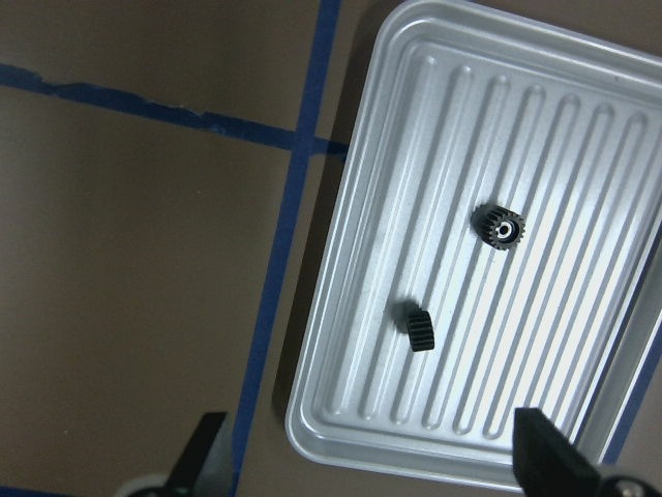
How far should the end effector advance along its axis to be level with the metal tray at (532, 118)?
That'd be 10.6 centimetres.

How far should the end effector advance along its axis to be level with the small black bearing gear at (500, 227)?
That'd be 10.3 centimetres.

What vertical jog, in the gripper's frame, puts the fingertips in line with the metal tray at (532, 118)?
Go 11.5 centimetres up.

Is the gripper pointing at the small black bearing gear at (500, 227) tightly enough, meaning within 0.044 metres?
no

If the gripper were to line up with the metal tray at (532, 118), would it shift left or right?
right

